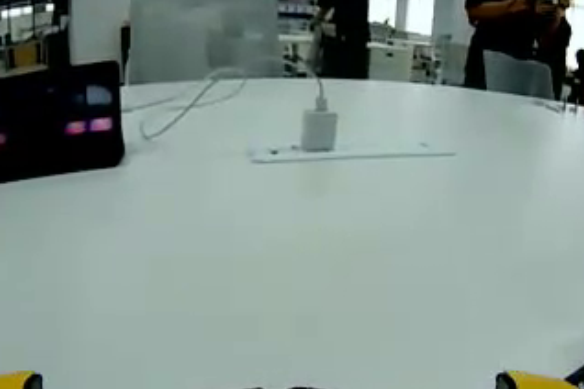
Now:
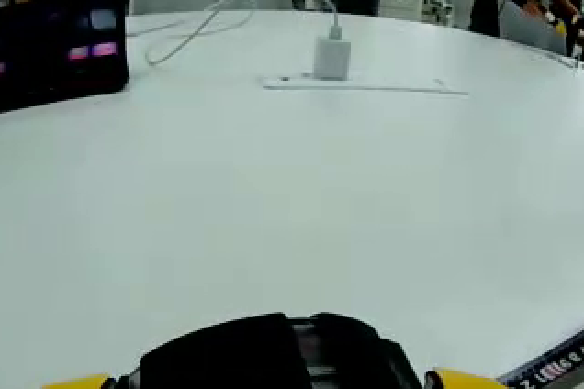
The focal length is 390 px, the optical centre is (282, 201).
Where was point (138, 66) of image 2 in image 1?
[134, 141]
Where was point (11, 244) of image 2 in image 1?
[15, 315]
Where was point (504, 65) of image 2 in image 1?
[491, 120]
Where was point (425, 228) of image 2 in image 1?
[408, 296]
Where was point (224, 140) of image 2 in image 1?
[216, 216]
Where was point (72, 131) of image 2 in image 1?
[71, 205]
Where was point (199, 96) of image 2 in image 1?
[192, 171]
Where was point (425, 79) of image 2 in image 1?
[411, 143]
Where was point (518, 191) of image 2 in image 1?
[503, 250]
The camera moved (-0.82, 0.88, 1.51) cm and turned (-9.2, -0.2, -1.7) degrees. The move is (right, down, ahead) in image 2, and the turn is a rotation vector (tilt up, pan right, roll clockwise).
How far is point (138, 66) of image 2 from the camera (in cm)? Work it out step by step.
Same point in image 1: (134, 141)
Lens distortion: too large to triangulate
Estimated depth ≈ 50.5 cm
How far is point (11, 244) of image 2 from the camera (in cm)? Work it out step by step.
Same point in image 1: (15, 315)
Lens distortion: too large to triangulate
Estimated depth ≈ 20.5 cm
